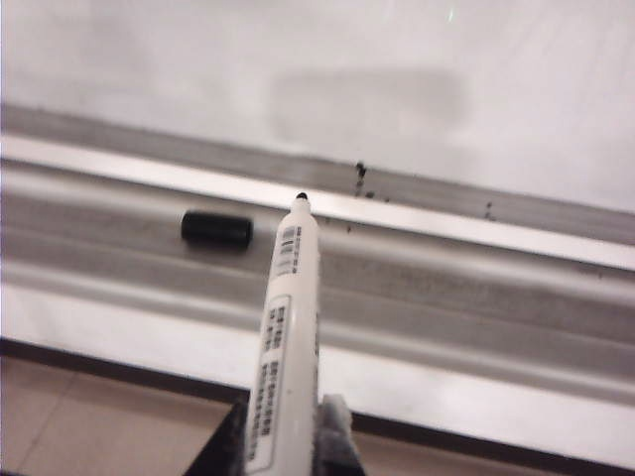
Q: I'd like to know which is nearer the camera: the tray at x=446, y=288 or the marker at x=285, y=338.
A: the marker
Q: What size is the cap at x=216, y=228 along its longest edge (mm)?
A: 34 millimetres
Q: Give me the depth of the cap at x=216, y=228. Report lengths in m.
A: 0.217 metres
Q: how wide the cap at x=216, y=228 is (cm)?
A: 1.9 centimetres
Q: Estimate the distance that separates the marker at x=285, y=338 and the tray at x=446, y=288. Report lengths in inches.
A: 5.1 inches
